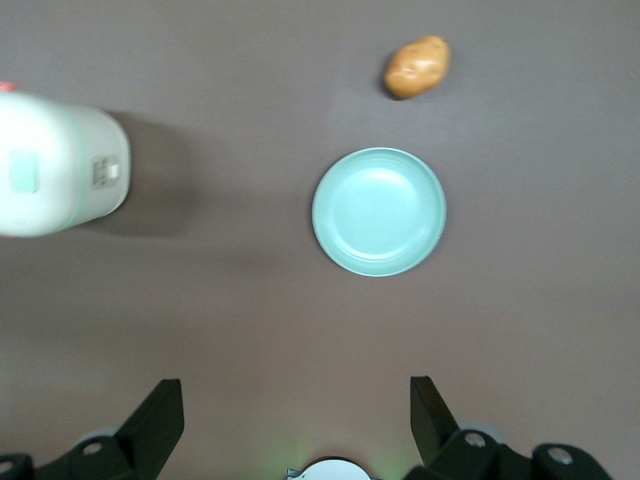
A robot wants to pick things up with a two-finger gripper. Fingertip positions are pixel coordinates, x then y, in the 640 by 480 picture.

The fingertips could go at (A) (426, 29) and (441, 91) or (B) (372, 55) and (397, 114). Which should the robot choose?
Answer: A

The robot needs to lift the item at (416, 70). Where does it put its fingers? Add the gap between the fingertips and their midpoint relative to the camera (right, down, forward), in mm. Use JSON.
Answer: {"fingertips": [[403, 39], [427, 98]], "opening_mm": 85, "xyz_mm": [127, -239, 534]}

